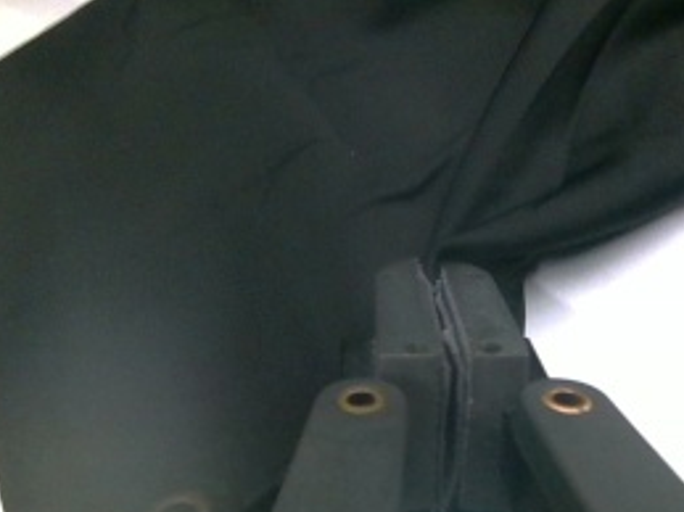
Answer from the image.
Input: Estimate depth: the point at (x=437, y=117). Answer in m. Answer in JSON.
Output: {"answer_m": 0.167}
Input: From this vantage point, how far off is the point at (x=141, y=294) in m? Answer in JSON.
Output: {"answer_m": 0.160}
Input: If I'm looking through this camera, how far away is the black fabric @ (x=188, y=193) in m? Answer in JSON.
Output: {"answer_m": 0.172}
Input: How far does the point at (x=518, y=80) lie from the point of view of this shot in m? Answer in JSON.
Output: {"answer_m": 0.163}
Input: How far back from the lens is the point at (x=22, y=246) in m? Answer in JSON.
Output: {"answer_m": 0.172}
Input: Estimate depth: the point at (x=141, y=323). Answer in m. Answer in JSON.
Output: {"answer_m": 0.154}
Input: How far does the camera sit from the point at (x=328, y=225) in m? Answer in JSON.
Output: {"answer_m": 0.156}
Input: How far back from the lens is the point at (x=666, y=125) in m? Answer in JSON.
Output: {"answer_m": 0.149}
